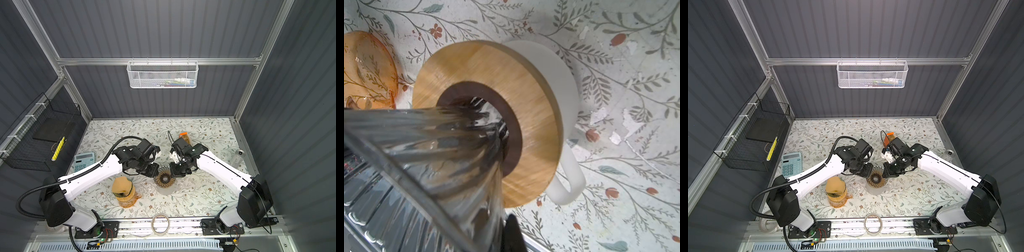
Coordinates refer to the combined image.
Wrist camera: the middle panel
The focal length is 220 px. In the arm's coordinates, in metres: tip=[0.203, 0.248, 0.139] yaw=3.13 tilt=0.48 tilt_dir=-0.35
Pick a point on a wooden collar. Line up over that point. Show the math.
Wooden collar: pixel (535, 101)
Where the gripper would land: (522, 180)
Error right in the image: about 0.004 m
Error up in the image: about 0.044 m
Image right, in the arm's axes = (cos(yaw), sin(yaw)) = (cos(3.13), sin(3.13)) = (-1.000, 0.012)
Image up, in the arm's axes = (-sin(yaw), cos(yaw)) = (-0.012, -1.000)
Move = error right * image right + error up * image up = 0.004 * (-1.000, 0.012) + 0.044 * (-0.012, -1.000) = (-0.005, -0.044) m
New position = tip + move = (0.203, 0.248) + (-0.005, -0.044) = (0.198, 0.204) m
Distance to move = sqrt((-0.005)^2 + (-0.044)^2) = 0.044 m
Lined up before the move (within 0.02 m)? 0.044 >= 0.02, so no
